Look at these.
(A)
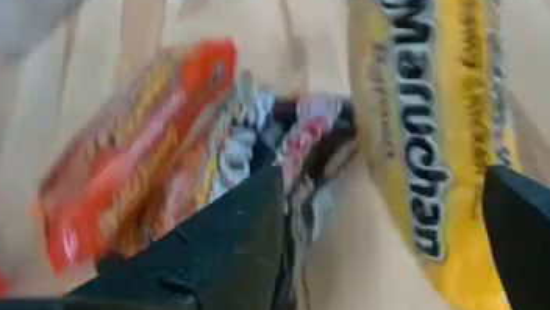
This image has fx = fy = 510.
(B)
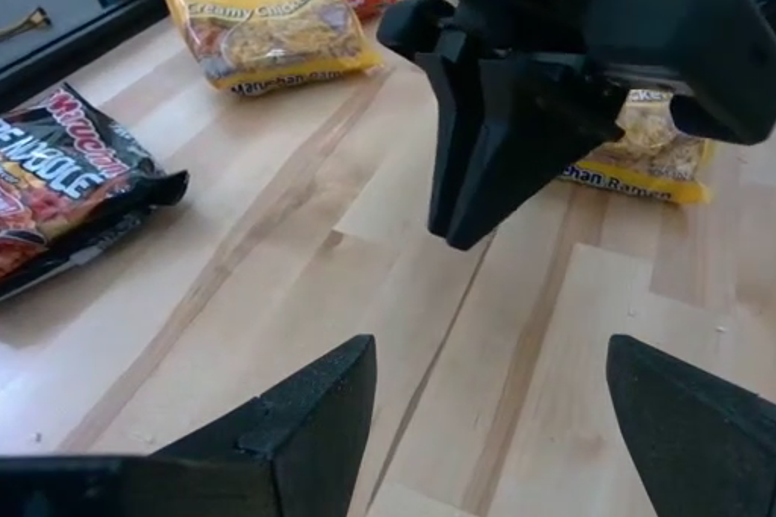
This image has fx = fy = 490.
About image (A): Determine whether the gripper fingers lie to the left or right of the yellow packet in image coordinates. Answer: Left
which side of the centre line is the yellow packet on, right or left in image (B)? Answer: Left
